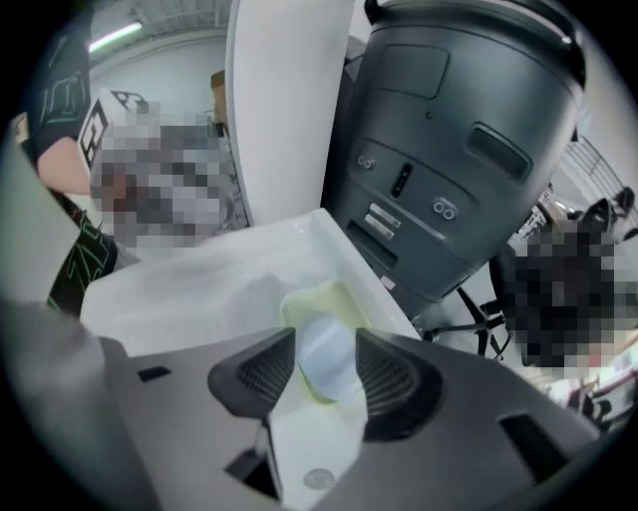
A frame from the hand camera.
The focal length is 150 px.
At what distance from the camera does the surface at (424, 248) appear?
34 centimeters
Pick the nearer of the surface at (297, 254) and the surface at (429, 276).
The surface at (297, 254)
Give the range difference of the surface at (242, 170) relative to the surface at (345, 250).
7 centimeters
What's the distance from my viewpoint to the surface at (403, 272)?
42 centimeters
Tell me how far it is between the surface at (424, 248) and the surface at (242, 170).
47 centimeters
Report the depth value at the surface at (342, 150).
40 centimeters
